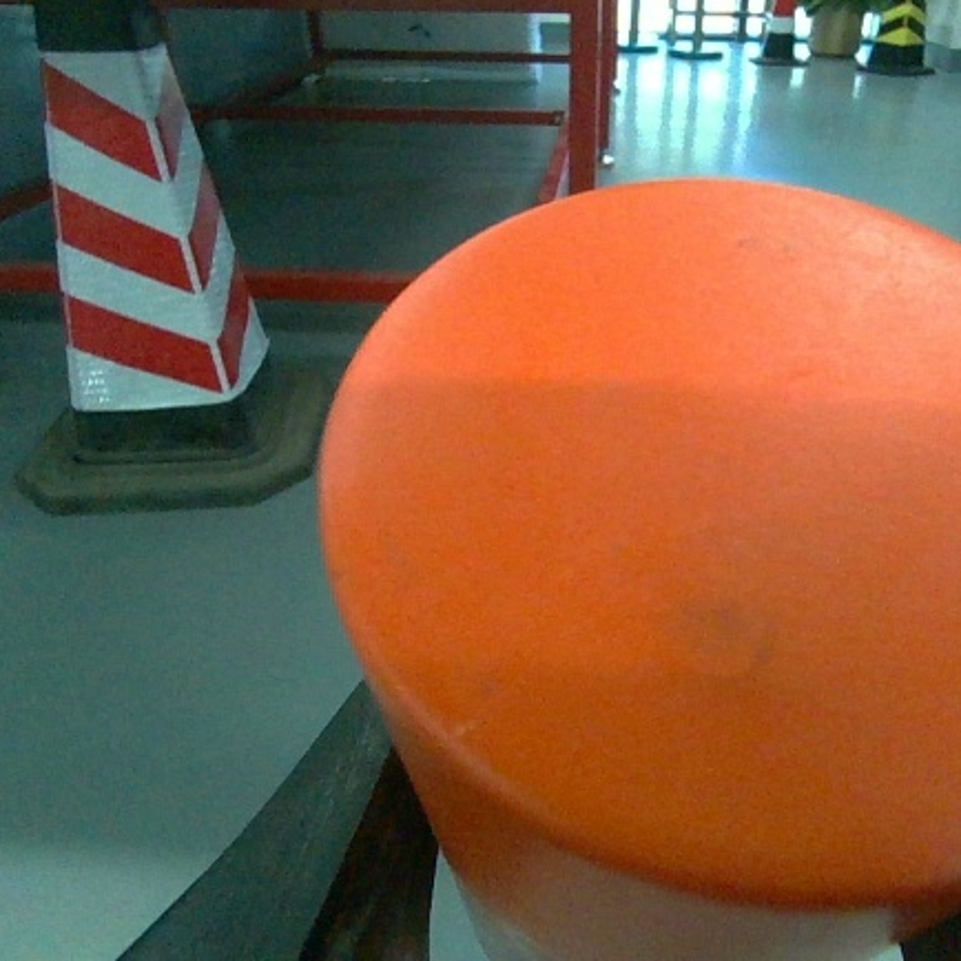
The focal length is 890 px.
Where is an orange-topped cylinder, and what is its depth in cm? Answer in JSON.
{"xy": [767, 552], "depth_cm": 7.0}
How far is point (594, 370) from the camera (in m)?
0.076
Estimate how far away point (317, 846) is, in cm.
6.7
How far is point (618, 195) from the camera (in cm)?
7.5
